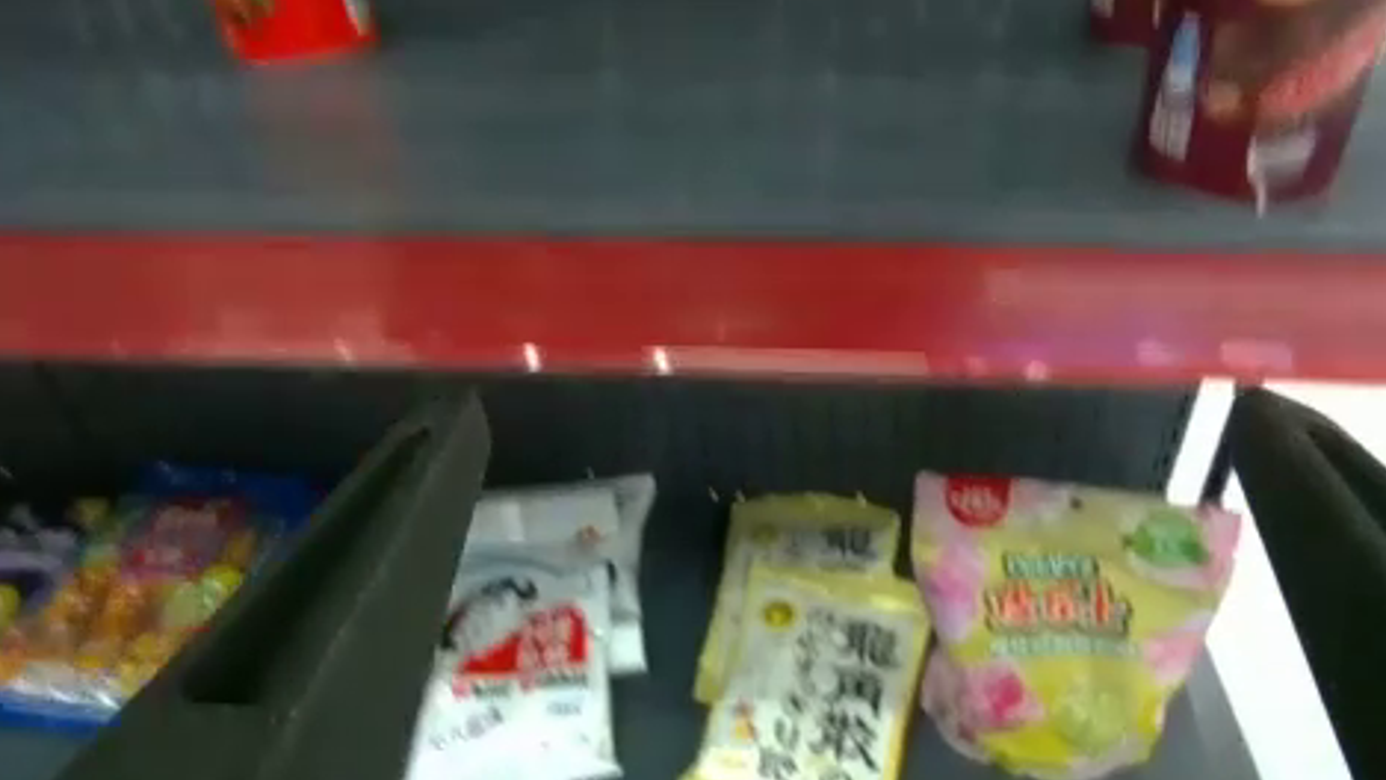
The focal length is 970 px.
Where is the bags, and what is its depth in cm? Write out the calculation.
Location: (817, 663)
Edges: (728, 674), (906, 717)
Span in pixels = √((906 − 728)² + (717 − 674)²) = 183 px
Actual span ≈ 12.2 cm
Distance = focal length × actual span / span in pixels = 970 × 12.2 / 183 = 64.7 cm
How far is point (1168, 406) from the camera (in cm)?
73.3
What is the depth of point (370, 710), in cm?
9.0
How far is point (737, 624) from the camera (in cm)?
70.2
